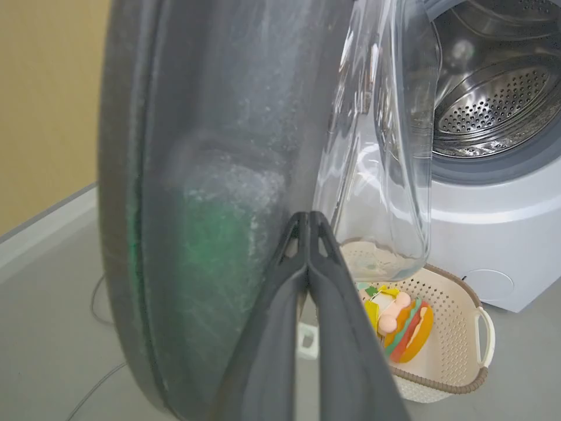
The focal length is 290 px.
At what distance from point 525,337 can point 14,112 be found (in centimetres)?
127.3

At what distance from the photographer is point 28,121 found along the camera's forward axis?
27.09 inches

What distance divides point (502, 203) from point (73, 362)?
873 mm

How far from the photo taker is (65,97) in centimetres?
72.8

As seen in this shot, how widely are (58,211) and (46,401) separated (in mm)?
483

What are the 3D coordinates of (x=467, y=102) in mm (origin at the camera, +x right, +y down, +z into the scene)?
(500, -291, 704)

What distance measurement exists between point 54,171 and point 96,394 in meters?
0.549

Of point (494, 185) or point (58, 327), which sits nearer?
point (494, 185)

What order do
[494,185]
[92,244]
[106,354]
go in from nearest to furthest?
[494,185], [106,354], [92,244]

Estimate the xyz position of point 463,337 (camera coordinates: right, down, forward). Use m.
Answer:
(0.342, 0.241, 0.503)

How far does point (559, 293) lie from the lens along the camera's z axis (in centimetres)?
69.0

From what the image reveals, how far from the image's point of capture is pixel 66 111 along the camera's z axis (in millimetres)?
744

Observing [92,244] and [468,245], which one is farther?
[92,244]

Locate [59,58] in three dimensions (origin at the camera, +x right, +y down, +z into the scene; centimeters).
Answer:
(-51.0, -35.1, 68.6)

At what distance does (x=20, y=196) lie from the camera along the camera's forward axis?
0.737 m

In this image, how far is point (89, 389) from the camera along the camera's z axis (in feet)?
1.790

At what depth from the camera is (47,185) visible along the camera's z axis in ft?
2.536

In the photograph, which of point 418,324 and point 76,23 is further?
point 76,23

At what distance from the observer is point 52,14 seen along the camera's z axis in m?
0.639

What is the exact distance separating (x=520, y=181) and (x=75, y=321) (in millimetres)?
925

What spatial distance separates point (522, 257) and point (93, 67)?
1.089 m

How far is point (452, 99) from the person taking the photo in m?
0.730

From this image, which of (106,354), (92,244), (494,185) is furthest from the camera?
(92,244)
